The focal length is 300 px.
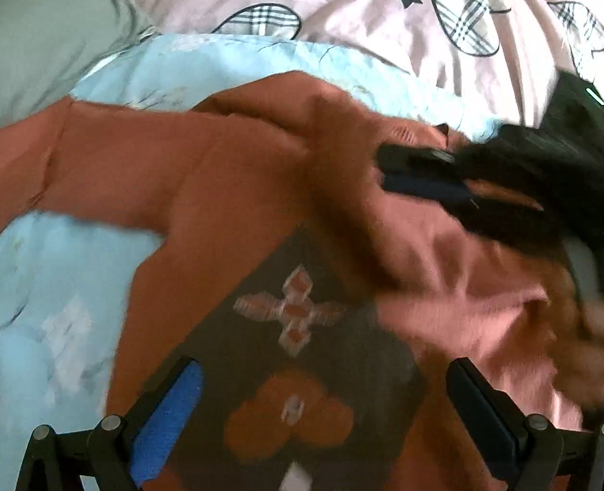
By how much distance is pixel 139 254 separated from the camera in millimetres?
185

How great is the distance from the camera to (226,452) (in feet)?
0.384

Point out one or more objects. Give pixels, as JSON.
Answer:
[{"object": "light blue bedsheet", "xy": [34, 316]}]

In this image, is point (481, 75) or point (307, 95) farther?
point (481, 75)

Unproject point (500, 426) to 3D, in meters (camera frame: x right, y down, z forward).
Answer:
(0.054, 0.049, 0.056)

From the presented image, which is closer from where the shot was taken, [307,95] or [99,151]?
[99,151]

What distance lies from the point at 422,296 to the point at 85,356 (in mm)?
230

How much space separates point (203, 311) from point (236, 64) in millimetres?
326

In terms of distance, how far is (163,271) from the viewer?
0.168 metres

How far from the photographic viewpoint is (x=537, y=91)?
14.42 inches

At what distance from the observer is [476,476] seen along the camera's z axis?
4.51 inches

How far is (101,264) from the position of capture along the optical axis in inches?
6.78

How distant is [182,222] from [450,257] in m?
0.198

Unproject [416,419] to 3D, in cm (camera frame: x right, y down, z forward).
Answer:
(6.7, 10.2, 14.2)

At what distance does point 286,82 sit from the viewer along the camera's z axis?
0.259 metres

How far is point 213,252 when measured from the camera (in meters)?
0.185

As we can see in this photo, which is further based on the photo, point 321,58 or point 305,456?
point 321,58

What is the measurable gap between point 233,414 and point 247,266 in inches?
3.62
